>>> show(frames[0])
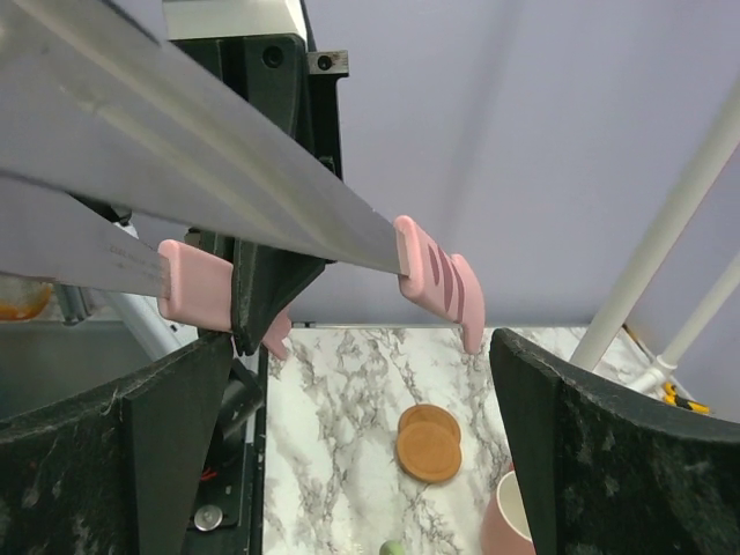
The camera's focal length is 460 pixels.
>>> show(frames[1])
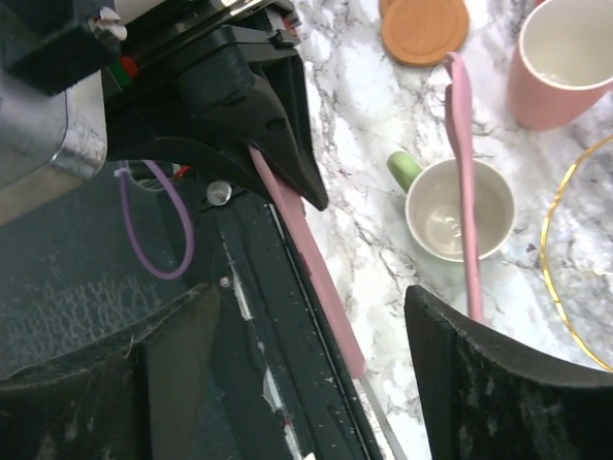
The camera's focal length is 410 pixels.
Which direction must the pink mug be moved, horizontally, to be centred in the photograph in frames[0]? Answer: Left
